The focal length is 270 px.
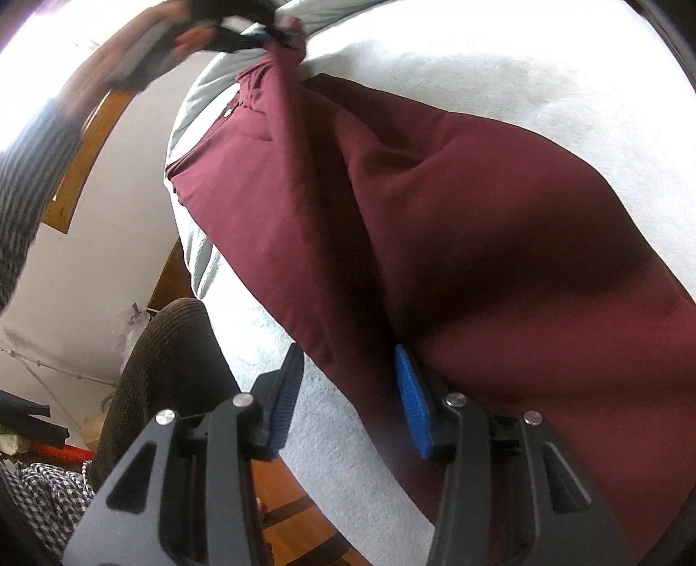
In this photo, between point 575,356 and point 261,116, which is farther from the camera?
point 261,116

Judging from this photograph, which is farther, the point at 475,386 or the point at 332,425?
the point at 332,425

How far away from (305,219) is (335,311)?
5.9 centimetres

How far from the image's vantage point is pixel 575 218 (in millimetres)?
85

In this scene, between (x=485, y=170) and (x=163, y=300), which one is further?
(x=163, y=300)

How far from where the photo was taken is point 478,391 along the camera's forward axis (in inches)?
3.81

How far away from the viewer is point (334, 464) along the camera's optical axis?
0.116 metres

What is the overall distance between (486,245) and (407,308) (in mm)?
47

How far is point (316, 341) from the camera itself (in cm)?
13.8

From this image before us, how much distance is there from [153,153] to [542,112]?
130.2 cm

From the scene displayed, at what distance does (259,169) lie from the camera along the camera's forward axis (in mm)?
215

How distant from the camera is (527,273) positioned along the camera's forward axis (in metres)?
0.098

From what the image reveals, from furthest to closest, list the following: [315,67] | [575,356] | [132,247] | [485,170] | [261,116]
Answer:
[132,247] → [315,67] → [261,116] → [485,170] → [575,356]

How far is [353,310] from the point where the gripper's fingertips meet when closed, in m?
0.026

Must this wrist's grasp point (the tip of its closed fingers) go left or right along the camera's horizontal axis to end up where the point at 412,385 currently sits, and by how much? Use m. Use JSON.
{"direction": "right", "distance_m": 0.021}

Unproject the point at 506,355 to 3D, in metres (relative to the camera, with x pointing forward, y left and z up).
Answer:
(0.093, -0.063, -0.027)

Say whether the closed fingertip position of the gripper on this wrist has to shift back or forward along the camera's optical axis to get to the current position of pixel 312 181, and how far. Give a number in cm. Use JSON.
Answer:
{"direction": "forward", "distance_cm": 3.0}

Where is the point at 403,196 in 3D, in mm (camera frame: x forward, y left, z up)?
(130, -27, 48)

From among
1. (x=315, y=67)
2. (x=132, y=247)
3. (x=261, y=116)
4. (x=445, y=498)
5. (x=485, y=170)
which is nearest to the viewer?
(x=445, y=498)

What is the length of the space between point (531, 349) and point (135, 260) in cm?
152.2

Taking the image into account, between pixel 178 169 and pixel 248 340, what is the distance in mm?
362

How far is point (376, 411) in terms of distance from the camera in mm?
111

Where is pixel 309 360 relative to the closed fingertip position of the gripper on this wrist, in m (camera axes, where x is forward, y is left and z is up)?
(0.016, 0.024, -0.003)

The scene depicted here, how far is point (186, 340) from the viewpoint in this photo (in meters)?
0.232

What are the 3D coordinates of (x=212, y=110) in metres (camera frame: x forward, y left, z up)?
(0.444, 0.309, 0.400)

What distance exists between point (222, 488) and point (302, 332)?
10.6 centimetres

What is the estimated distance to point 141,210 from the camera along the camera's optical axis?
3.046 feet
